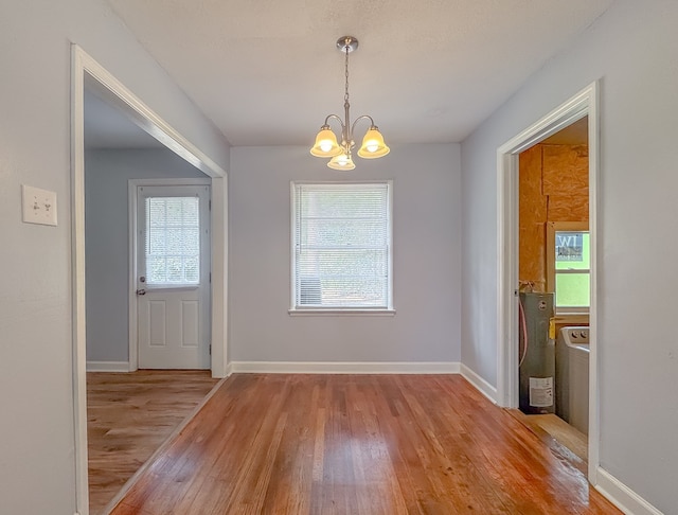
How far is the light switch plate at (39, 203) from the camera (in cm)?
135.8
